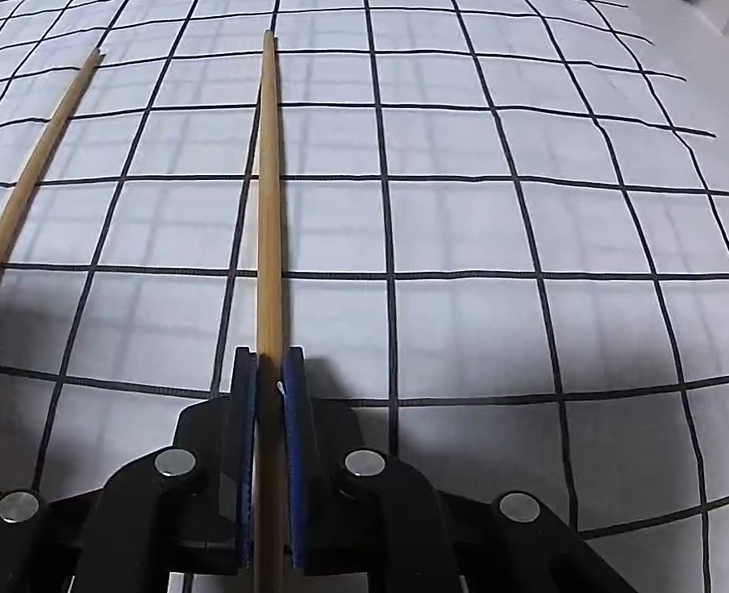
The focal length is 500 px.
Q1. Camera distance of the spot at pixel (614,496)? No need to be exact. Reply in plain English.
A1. That's 116mm.

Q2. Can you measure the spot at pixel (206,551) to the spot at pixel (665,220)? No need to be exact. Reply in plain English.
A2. Around 183mm, point to point.

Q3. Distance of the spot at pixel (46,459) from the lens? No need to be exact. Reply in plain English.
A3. I'd estimate 111mm.

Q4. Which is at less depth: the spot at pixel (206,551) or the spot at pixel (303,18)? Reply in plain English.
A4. The nearer one is the spot at pixel (206,551).

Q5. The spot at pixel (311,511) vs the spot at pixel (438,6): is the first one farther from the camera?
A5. No

